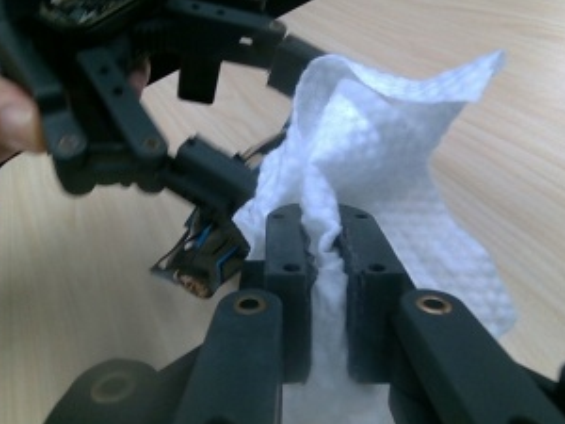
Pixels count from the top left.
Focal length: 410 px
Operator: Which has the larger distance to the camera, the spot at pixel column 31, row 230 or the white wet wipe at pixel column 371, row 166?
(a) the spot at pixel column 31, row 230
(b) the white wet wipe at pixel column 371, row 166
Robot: (a) the spot at pixel column 31, row 230
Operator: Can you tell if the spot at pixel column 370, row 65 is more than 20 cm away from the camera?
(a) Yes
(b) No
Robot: (a) Yes
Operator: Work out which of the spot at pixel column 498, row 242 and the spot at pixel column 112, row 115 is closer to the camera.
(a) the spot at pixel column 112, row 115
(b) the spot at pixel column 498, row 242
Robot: (a) the spot at pixel column 112, row 115
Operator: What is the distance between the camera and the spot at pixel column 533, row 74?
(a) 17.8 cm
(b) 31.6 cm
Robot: (b) 31.6 cm
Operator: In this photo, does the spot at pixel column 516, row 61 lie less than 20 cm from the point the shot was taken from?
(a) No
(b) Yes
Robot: (a) No
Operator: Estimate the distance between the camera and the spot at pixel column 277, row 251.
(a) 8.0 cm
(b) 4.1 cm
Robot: (a) 8.0 cm
